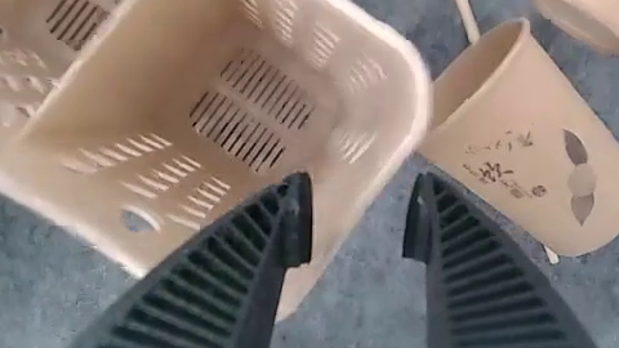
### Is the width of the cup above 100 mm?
Nope.

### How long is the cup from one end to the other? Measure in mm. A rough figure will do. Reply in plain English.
The longest measurement of the cup is around 106 mm.

